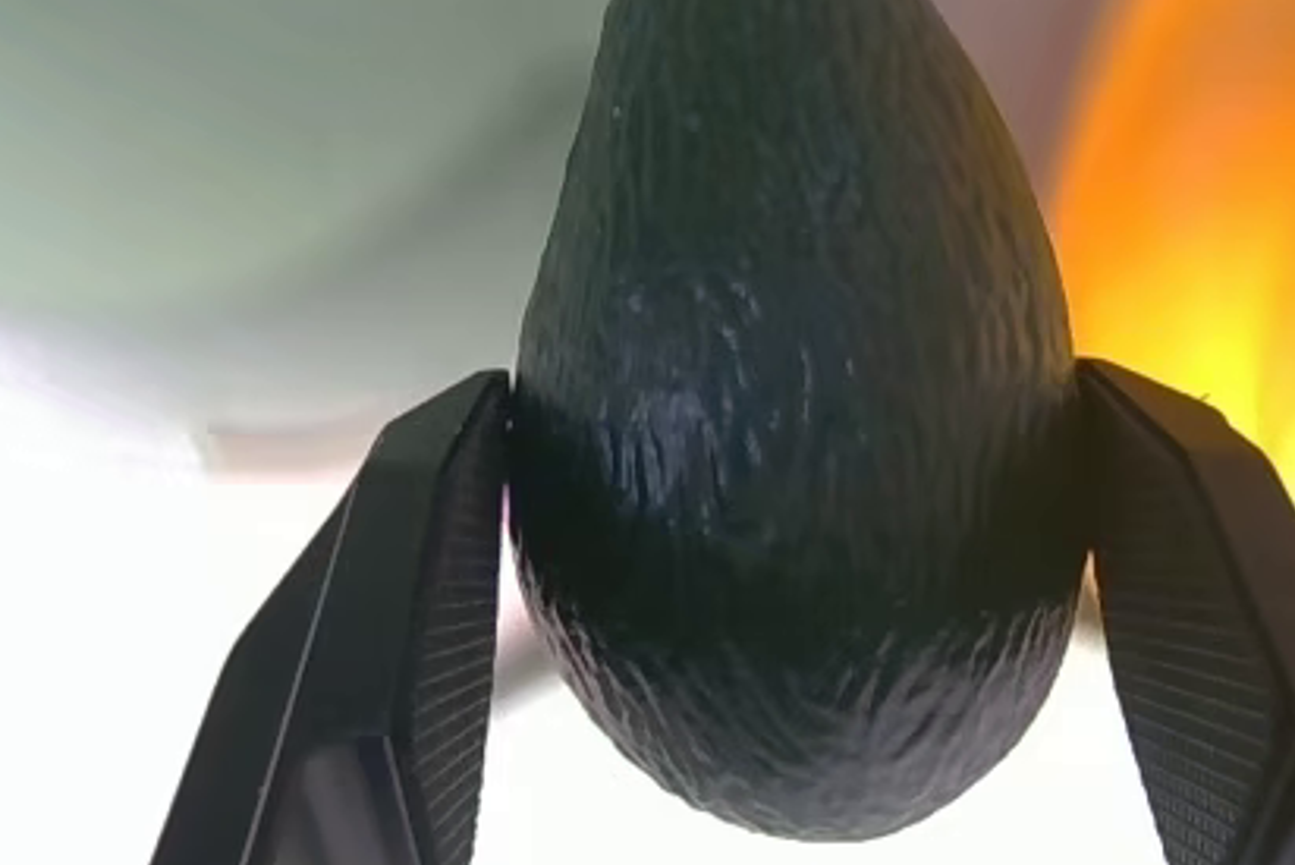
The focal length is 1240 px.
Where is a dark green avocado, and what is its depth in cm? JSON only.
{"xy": [806, 539], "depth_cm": 11.3}
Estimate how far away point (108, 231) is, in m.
0.194
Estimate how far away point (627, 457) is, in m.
0.118
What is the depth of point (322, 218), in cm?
19.5
